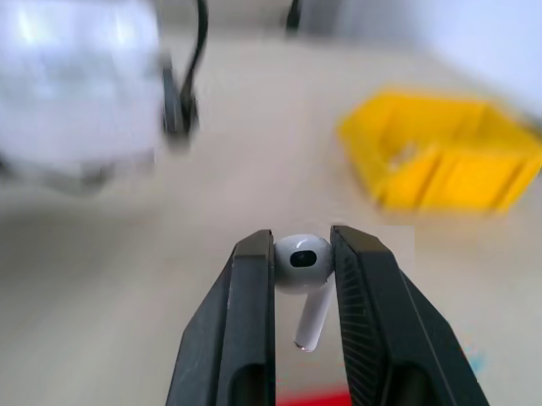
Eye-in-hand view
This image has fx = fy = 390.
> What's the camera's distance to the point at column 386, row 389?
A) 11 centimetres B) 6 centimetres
B)
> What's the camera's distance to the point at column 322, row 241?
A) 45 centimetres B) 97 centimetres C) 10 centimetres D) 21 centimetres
C)
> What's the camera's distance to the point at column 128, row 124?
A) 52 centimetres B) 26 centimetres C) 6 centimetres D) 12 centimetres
D)
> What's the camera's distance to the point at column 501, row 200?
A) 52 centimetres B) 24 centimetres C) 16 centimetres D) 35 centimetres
D)
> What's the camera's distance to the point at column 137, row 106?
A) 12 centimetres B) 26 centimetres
A)
